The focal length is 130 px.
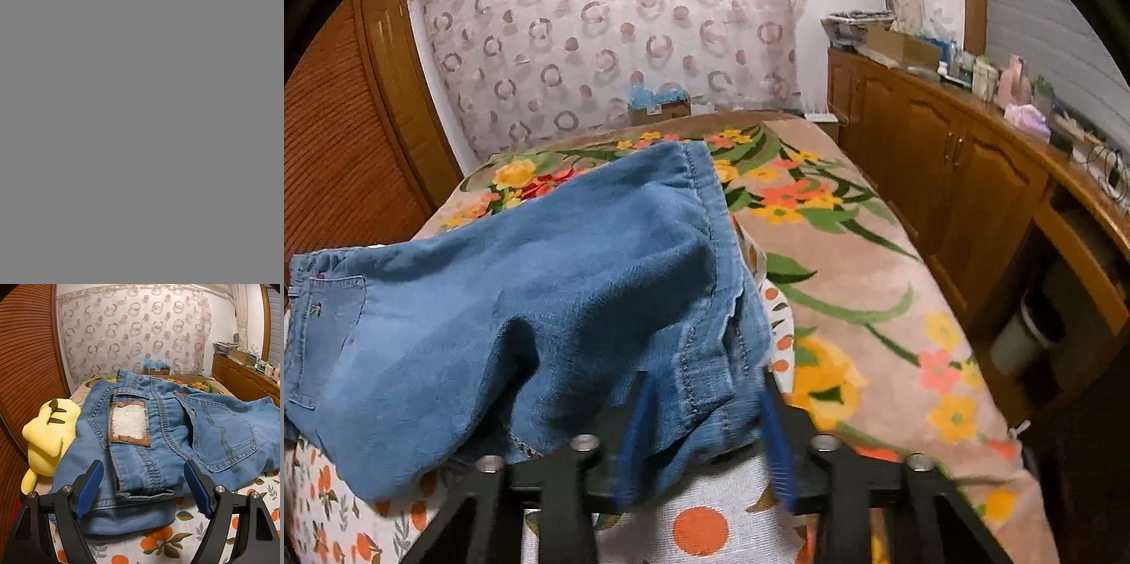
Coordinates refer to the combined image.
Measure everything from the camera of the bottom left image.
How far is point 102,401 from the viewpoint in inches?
8.75

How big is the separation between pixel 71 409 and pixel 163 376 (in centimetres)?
91.3

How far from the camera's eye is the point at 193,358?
166.8cm

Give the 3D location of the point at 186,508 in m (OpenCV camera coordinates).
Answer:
(0.059, 0.105, 0.137)

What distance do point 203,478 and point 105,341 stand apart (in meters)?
1.854

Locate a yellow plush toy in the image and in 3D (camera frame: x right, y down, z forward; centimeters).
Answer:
(49, 435), at (-29.9, 3.4, 36.9)

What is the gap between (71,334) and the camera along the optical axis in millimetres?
1336

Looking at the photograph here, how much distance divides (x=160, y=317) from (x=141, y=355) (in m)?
0.618

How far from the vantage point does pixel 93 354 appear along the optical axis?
1551mm

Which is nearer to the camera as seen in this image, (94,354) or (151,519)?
(151,519)

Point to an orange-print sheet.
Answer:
[275,499]

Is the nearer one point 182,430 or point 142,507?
point 142,507

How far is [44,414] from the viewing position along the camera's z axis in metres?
0.412

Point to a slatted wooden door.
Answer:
(17,370)

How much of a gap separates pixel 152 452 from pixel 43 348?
0.918 metres

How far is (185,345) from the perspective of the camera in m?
1.563

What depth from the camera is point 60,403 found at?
50.7cm

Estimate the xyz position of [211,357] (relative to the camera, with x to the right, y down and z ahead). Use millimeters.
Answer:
(1115, -1058, 1682)

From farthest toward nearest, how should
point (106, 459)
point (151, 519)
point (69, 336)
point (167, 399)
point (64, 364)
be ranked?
point (64, 364) > point (69, 336) > point (167, 399) > point (106, 459) > point (151, 519)

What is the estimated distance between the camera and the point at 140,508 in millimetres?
112
